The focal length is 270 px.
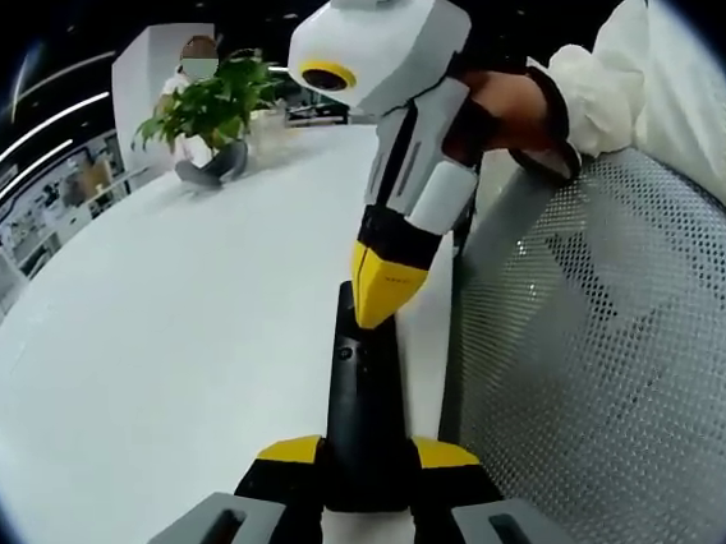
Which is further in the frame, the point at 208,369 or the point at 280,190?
the point at 280,190

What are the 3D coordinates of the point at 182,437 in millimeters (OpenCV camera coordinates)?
(-110, 94, 111)

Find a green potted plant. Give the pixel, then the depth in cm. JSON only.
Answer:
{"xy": [211, 109], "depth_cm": 45.1}

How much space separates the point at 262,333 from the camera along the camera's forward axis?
17.8 cm

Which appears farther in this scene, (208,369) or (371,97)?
(208,369)

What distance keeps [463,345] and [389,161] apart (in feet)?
0.420

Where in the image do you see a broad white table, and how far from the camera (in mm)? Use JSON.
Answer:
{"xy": [178, 359], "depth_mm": 158}

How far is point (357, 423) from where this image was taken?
10.6 centimetres

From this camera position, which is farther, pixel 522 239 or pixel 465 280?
pixel 465 280

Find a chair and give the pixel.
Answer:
(611, 359)

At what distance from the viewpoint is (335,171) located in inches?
19.36

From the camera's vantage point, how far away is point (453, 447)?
81mm

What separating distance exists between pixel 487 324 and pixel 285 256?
0.627 ft

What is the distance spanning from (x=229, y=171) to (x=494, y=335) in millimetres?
588

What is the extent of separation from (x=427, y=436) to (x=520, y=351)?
71 mm

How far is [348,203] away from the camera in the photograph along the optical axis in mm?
356

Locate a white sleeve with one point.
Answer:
(611, 75)

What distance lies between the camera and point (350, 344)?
153 mm

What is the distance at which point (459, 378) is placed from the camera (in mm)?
157

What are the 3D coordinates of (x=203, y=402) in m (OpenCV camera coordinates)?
(-0.100, 0.078, 0.132)

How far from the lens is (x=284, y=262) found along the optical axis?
0.249 m

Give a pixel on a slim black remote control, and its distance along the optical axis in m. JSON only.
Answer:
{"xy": [363, 408], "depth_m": 0.112}
